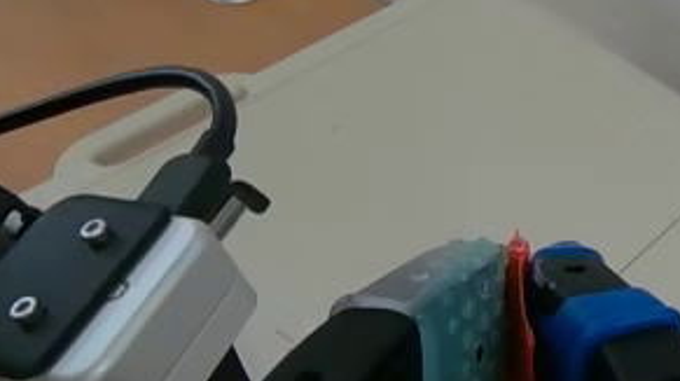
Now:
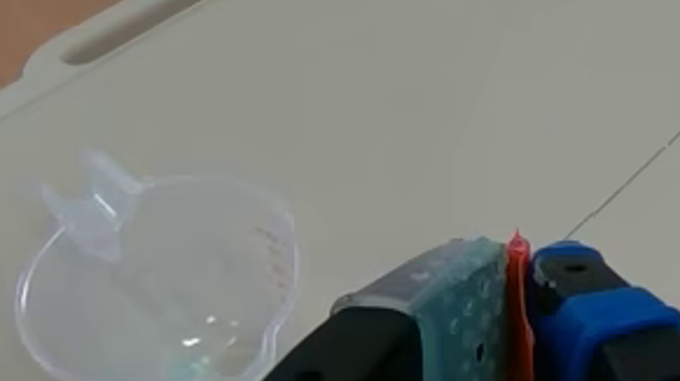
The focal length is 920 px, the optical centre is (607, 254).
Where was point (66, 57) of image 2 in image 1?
[94, 157]
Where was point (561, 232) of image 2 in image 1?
hidden
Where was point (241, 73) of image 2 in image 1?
[254, 180]
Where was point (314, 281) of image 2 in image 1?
hidden
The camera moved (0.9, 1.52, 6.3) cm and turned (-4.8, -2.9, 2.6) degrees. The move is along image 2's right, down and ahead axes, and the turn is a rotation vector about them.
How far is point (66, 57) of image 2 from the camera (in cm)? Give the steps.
In image 1: (94, 157)
Lens distortion: too large to triangulate
Depth by eye ≈ 48.4 cm
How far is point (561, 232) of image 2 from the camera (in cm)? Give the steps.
In image 1: hidden, so can't triangulate
Depth by eye ≈ 44.5 cm
